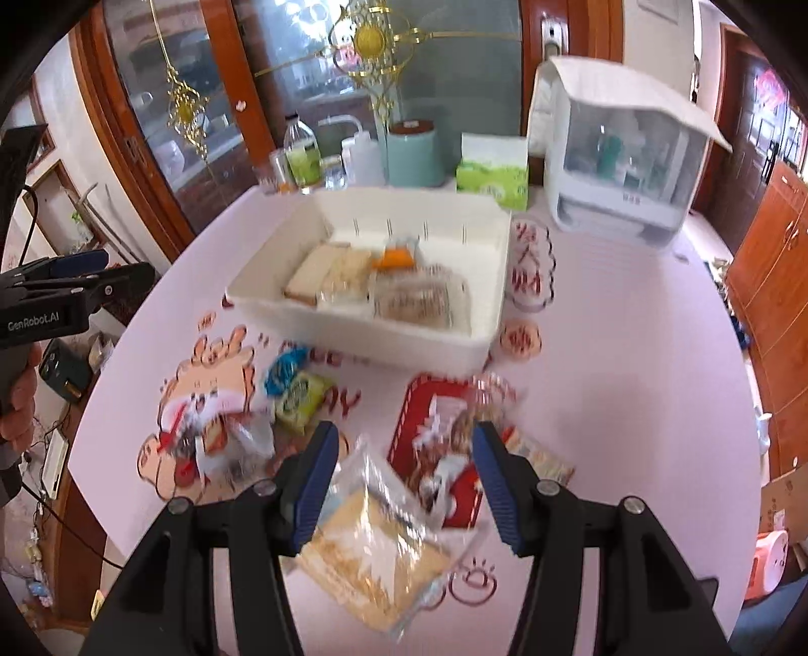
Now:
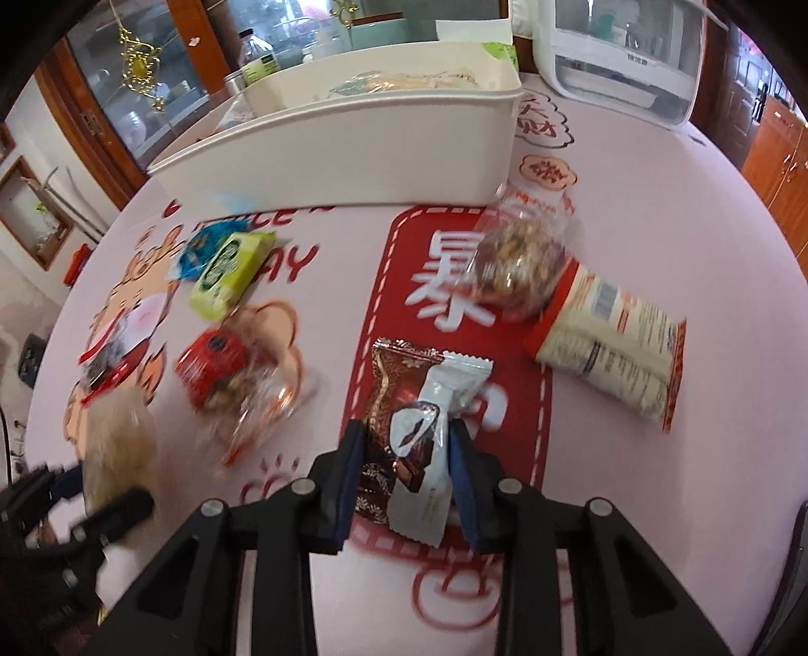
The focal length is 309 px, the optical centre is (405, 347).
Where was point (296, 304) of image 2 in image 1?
[348, 435]
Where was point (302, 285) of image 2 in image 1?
[351, 422]
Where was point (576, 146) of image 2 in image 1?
[554, 304]
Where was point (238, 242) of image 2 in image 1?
[306, 382]
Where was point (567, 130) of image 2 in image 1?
[552, 282]
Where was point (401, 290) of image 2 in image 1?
[410, 437]
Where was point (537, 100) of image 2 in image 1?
[536, 238]
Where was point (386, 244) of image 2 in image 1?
[404, 401]
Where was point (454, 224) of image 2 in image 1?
[446, 391]
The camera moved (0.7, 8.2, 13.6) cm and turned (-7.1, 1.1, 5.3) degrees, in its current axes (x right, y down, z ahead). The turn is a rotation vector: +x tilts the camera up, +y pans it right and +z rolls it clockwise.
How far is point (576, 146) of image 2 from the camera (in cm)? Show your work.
Match in image 1: (554, 304)
Lens distortion: too large to triangulate
Estimated depth ≈ 22.1 cm
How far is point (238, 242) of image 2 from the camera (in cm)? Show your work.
Match in image 1: (306, 382)
Lens distortion: too large to triangulate
Estimated depth ≈ 18.7 cm
